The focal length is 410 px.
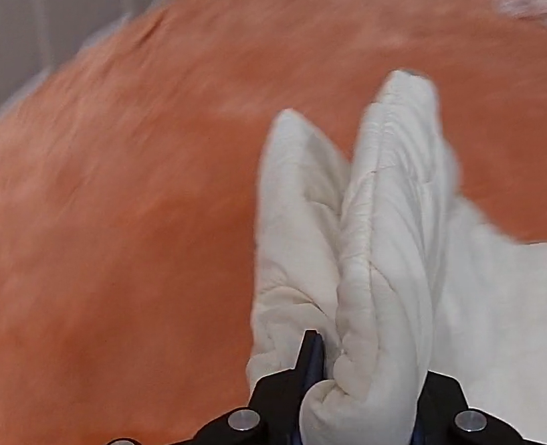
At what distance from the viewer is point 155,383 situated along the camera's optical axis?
243mm

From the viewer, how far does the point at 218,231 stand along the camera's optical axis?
328 millimetres

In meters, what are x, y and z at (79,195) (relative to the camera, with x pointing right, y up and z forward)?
(-0.170, 0.024, 0.332)

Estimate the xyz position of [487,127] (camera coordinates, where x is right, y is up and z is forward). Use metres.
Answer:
(0.280, 0.131, 0.488)

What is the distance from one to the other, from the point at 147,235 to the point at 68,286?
0.075 meters

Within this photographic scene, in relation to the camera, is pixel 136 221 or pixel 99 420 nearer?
pixel 99 420

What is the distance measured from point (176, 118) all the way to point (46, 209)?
0.162m

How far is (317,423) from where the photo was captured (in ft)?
0.241

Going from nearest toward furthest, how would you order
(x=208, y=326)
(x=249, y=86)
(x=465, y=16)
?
(x=208, y=326)
(x=249, y=86)
(x=465, y=16)

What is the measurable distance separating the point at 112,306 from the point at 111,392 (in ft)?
0.204

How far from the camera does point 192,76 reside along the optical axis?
1.517ft

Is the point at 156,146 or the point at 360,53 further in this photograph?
the point at 360,53

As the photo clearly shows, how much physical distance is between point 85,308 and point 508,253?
13.00 inches

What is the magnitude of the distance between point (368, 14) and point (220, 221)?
0.560m

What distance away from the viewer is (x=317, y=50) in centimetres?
54.8

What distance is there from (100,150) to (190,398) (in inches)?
9.65

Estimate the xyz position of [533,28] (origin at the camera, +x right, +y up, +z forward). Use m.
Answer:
(0.686, 0.553, 0.877)

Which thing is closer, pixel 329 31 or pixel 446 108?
pixel 446 108

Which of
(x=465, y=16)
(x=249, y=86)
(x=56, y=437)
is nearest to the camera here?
(x=56, y=437)

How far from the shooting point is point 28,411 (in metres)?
0.214

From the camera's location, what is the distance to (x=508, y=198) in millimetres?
401

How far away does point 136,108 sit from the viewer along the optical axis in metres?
0.414

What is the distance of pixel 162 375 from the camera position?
24.7cm
